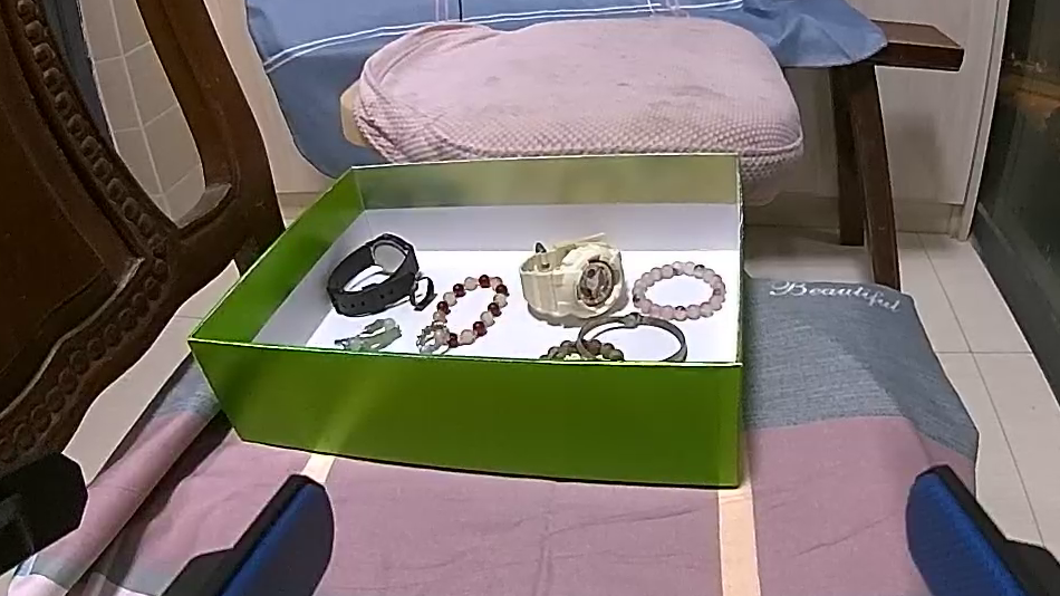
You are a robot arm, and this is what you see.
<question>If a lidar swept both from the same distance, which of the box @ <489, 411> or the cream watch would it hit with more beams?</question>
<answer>the box</answer>
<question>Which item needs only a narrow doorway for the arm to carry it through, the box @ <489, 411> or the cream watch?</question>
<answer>the cream watch</answer>
